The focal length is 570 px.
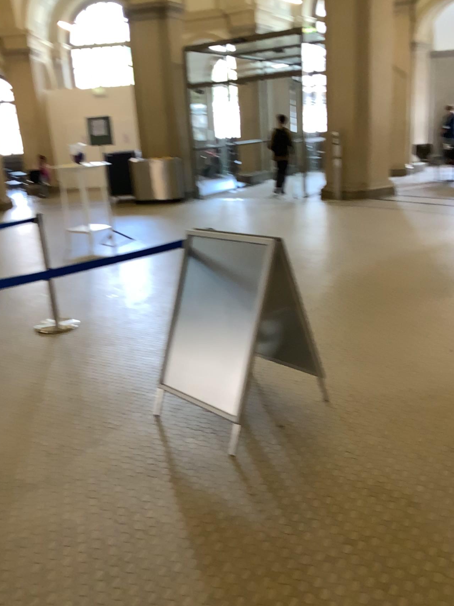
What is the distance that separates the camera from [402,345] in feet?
12.8

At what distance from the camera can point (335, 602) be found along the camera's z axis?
1840mm

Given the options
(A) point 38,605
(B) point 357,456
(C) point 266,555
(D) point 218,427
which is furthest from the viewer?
(D) point 218,427

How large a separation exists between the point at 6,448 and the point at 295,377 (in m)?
1.69

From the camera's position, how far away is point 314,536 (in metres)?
2.14

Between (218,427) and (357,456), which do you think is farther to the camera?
(218,427)

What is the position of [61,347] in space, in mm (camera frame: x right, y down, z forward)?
(-1250, 338, 4261)

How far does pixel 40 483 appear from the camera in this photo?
258 centimetres

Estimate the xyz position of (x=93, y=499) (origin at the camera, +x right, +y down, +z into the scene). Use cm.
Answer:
(-58, 85, 244)

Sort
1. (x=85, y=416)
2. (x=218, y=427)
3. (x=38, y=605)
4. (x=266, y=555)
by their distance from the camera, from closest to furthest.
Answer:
(x=38, y=605)
(x=266, y=555)
(x=218, y=427)
(x=85, y=416)

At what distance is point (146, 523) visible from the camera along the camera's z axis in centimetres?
227

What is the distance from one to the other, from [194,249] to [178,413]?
0.92 meters

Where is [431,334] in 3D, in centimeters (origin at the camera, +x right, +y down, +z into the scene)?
(144, 22, 402)

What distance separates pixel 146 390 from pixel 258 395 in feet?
2.28

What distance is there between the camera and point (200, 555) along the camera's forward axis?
208 cm

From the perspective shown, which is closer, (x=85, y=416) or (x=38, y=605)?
(x=38, y=605)

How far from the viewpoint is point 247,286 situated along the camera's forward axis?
8.89ft

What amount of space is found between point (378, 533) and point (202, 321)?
51.7 inches

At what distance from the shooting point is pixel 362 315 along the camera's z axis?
14.7 feet

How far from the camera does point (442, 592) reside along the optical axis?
1869 mm

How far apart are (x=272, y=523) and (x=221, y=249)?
1320 millimetres

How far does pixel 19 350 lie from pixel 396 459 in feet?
9.52
